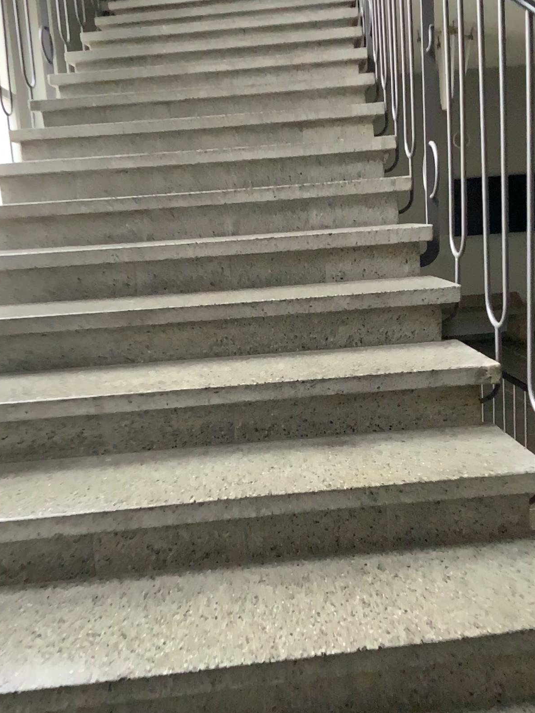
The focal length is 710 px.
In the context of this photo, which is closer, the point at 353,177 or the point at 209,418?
the point at 209,418

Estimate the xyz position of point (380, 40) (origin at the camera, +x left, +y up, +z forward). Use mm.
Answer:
(-457, 1283, 2850)

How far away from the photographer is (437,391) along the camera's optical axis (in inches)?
70.4

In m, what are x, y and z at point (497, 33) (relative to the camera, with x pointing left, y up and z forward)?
(-0.53, 0.74, 1.62)

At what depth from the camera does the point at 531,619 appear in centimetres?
123

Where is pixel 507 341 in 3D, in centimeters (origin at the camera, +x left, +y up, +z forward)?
(-59, 4, 174)

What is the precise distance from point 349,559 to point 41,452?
78cm

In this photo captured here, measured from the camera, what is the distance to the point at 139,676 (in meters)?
1.16

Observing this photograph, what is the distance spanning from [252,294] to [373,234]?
0.52 metres

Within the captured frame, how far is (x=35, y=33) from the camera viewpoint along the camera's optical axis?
4284 millimetres

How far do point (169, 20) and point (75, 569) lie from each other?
12.5ft

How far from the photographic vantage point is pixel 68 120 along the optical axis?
126 inches

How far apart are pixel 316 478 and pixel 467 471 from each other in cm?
31

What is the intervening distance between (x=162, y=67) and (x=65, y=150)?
1.05m

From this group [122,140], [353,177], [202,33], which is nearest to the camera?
[353,177]

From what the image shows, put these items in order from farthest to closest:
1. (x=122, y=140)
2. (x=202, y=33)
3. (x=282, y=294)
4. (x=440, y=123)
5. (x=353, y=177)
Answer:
(x=202, y=33), (x=122, y=140), (x=353, y=177), (x=440, y=123), (x=282, y=294)

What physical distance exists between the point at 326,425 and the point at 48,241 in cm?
128

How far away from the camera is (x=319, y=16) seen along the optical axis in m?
4.10

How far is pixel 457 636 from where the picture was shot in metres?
1.20

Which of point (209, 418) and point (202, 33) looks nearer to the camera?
point (209, 418)

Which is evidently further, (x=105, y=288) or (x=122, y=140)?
(x=122, y=140)

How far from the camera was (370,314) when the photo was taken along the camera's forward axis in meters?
2.00

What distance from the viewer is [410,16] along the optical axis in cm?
238
